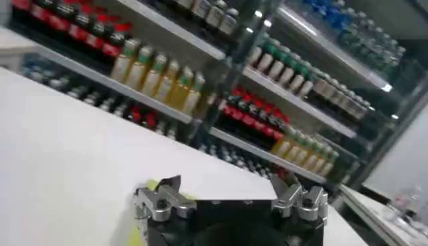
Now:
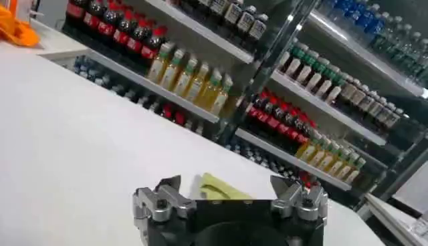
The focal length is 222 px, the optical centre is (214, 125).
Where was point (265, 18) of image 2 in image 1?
[235, 12]
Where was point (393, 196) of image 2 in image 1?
[362, 184]
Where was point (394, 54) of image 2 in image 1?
[360, 49]
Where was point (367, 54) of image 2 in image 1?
[335, 49]
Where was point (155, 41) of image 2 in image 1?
[119, 38]
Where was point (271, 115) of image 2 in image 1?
[245, 112]
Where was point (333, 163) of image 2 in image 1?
[307, 157]
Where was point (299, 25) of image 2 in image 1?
[267, 20]
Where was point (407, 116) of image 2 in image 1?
[372, 108]
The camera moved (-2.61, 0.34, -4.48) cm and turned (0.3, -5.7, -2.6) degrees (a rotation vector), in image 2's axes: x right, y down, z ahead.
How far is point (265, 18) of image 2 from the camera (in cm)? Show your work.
Same point in image 1: (235, 12)
Lens distortion: small
Without the rotation = (235, 12) rotated by (-0.3, 5.7, 2.6) degrees = (263, 13)
Shift in y = 13 − 18 = -5 px, too small to triangulate
Depth by eye ≈ 110.0 cm
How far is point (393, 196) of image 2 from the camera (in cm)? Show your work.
Same point in image 1: (362, 184)
Lens distortion: small
Without the rotation = (362, 184) rotated by (-0.3, 5.7, 2.6) degrees = (393, 197)
Shift in y = 197 − 196 = 1 px, too small to triangulate
Depth by eye ≈ 226.2 cm
